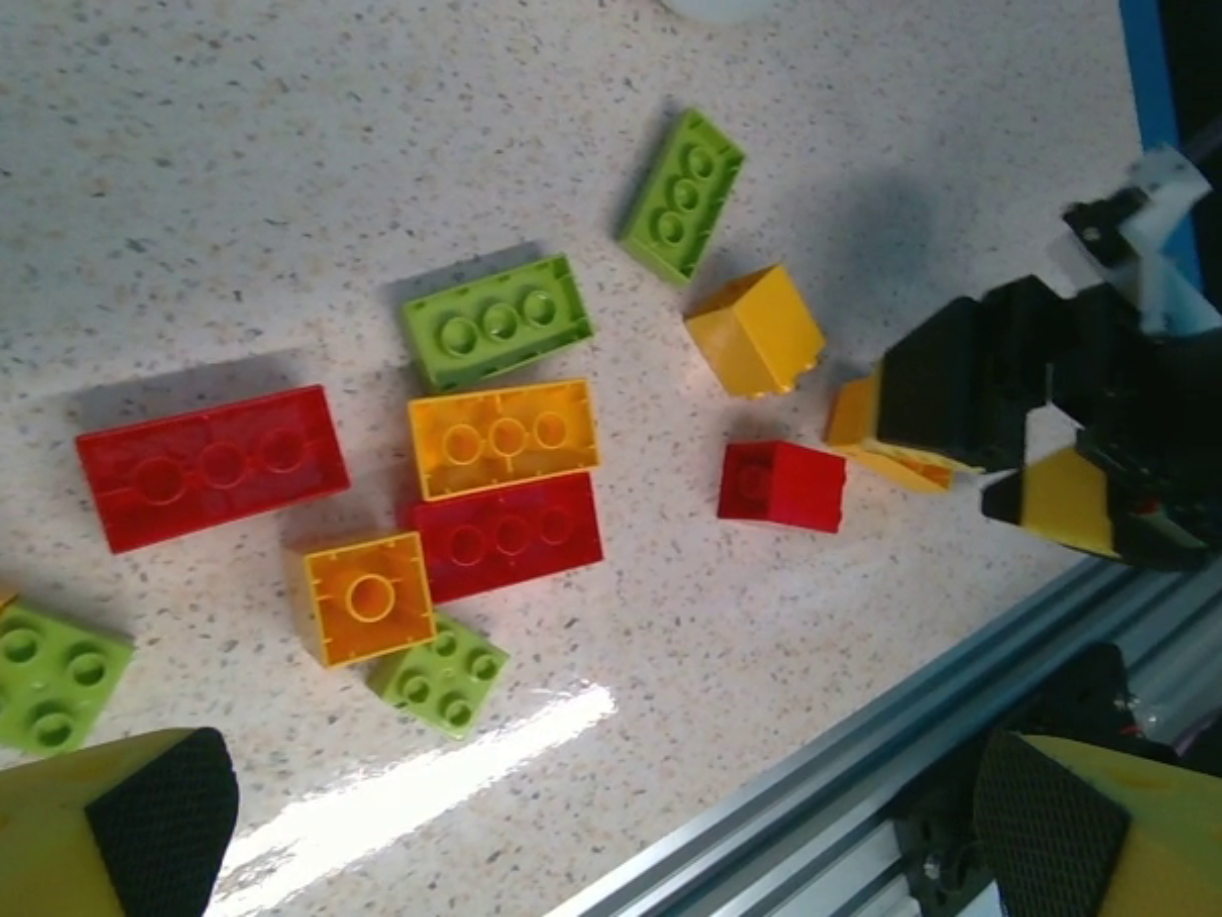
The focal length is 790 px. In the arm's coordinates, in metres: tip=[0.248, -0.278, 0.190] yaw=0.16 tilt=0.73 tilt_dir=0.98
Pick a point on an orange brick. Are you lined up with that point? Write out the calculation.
Orange brick: pixel (503, 437)
Where the gripper would land, going straight down: (339, 627)
Gap right in the image ≈ 0.057 m
Gap up in the image ≈ 0.056 m
Image right, in the arm's axes = (cos(yaw), sin(yaw)) = (cos(0.16), sin(0.16)) = (0.987, 0.159)
Image up, in the arm's axes = (-sin(yaw), cos(yaw)) = (-0.159, 0.987)
Move = gap right * image right + gap up * image up = 0.057 * (0.987, 0.159) + 0.056 * (-0.159, 0.987) = (0.047, 0.064) m
Target = tip + move = (0.248, -0.278) + (0.047, 0.064) = (0.295, -0.214) m
Distance to move = sqrt(0.047^2 + 0.064^2) = 0.079 m
Lined up (within 0.02 m)? 0.079 >= 0.02, so no
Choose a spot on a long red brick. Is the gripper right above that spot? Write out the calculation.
Long red brick: pixel (213, 465)
Where the gripper would land, going straight down: (339, 627)
Gap right in the image ≈ -0.030 m
Gap up in the image ≈ 0.043 m
Image right, in the arm's axes = (cos(yaw), sin(yaw)) = (cos(0.16), sin(0.16)) = (0.987, 0.159)
Image up, in the arm's axes = (-sin(yaw), cos(yaw)) = (-0.159, 0.987)
Move = gap right * image right + gap up * image up = -0.030 * (0.987, 0.159) + 0.043 * (-0.159, 0.987) = (-0.036, 0.038) m
Target = tip + move = (0.248, -0.278) + (-0.036, 0.038) = (0.212, -0.240) m
Distance to move = sqrt((-0.036)^2 + 0.038^2) = 0.052 m
Lined up (within 0.02 m)? 0.052 >= 0.02, so no
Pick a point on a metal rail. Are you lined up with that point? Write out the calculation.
Metal rail: pixel (857, 808)
Where the gripper would land, going straight down: (339, 627)
Gap right in the image ≈ 0.245 m
Gap up in the image ≈ -0.105 m
Image right, in the arm's axes = (cos(yaw), sin(yaw)) = (cos(0.16), sin(0.16)) = (0.987, 0.159)
Image up, in the arm's axes = (-sin(yaw), cos(yaw)) = (-0.159, 0.987)
Move = gap right * image right + gap up * image up = 0.245 * (0.987, 0.159) + (-0.105) * (-0.159, 0.987) = (0.259, -0.065) m
Target = tip + move = (0.248, -0.278) + (0.259, -0.065) = (0.507, -0.343) m
Distance to move = sqrt(0.259^2 + (-0.065)^2) = 0.267 m
Lined up (within 0.02 m)? 0.267 >= 0.02, so no
